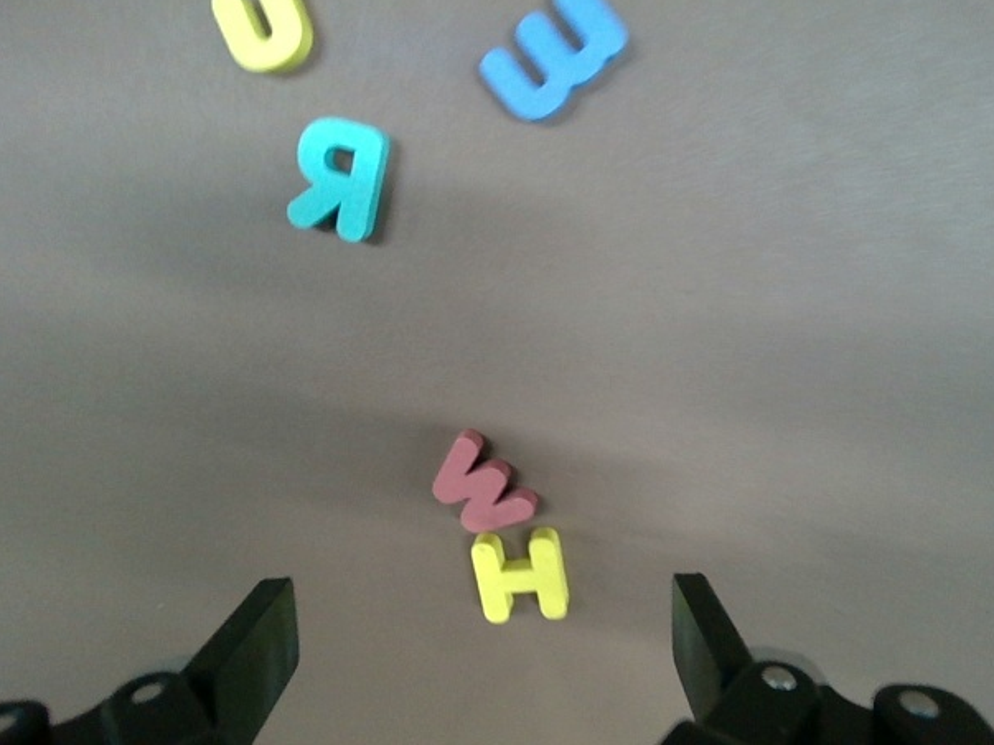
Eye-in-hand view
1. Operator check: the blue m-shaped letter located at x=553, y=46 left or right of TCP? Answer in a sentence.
To center on the blue m-shaped letter located at x=553, y=46, the arm must translate right.
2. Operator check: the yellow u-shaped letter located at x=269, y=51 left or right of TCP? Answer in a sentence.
To center on the yellow u-shaped letter located at x=269, y=51, the arm must translate left.
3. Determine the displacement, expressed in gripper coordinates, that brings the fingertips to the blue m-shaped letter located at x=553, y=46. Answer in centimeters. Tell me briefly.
Go 1.8 cm right, 14.1 cm up and 2.7 cm forward.
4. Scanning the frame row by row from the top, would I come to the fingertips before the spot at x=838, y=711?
Yes.
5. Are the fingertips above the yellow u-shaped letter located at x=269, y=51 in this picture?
No.
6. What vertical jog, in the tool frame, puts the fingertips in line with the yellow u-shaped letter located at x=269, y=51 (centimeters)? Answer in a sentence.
The tool-frame vertical offset from the gripper line to the yellow u-shaped letter located at x=269, y=51 comes out to 14.3 cm up.
